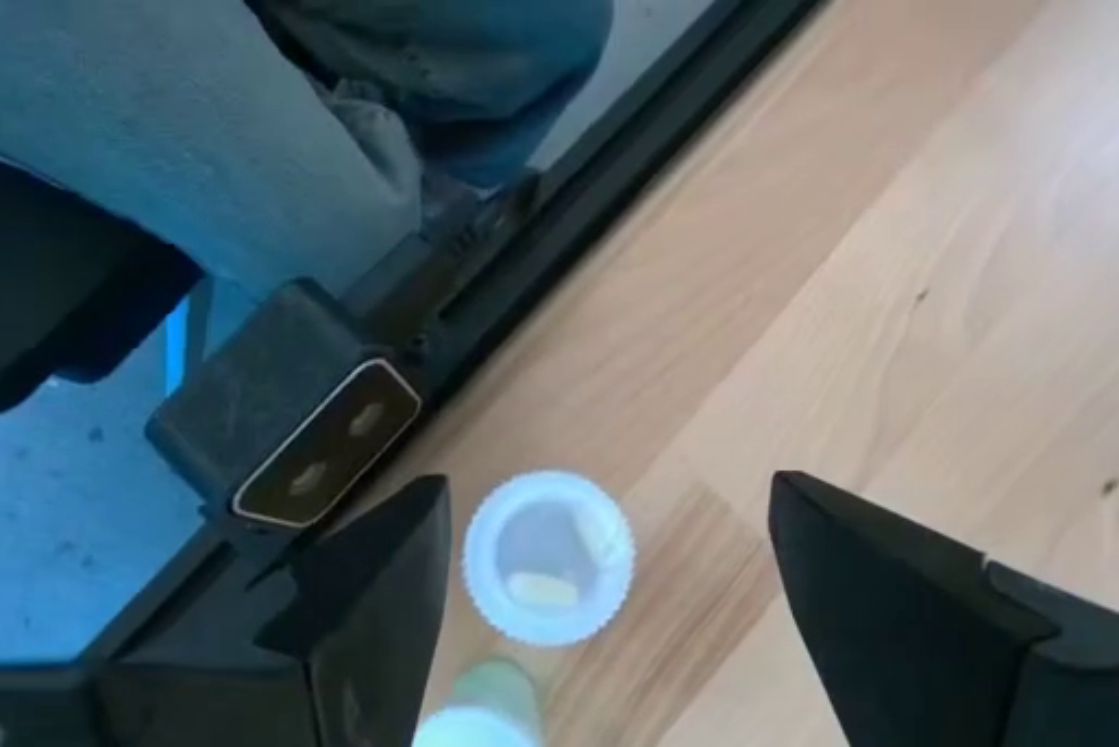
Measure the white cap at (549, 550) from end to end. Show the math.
Real span: about 3.1 cm
Opposite edges: (549, 471), (549, 645)
Span in the image = 645 - 471 = 174 px
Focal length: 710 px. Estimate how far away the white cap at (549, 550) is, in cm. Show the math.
Depth = focal length * real span / span in the image = 710 * 3.1 / 174 = 12.6 cm
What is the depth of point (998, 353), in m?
0.20
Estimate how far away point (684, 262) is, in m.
0.21
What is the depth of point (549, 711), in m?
0.18
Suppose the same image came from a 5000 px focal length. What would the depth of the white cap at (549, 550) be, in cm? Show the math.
Depth = focal length * real span / span in the image = 5000 * 3.1 / 174 = 89.1 cm
